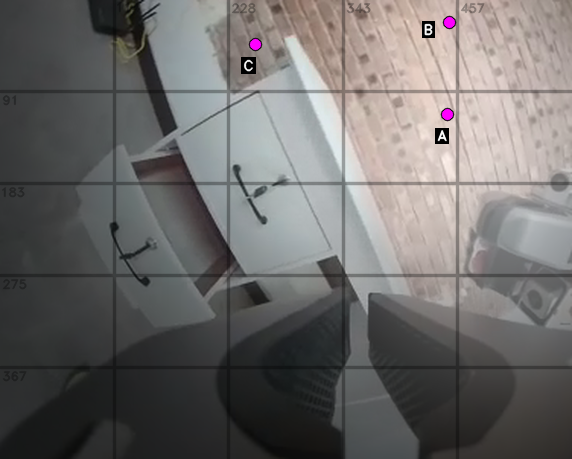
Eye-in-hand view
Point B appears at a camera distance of 501 millimeters.
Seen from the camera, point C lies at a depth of 770 millimeters.
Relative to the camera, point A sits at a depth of 660 millimeters.
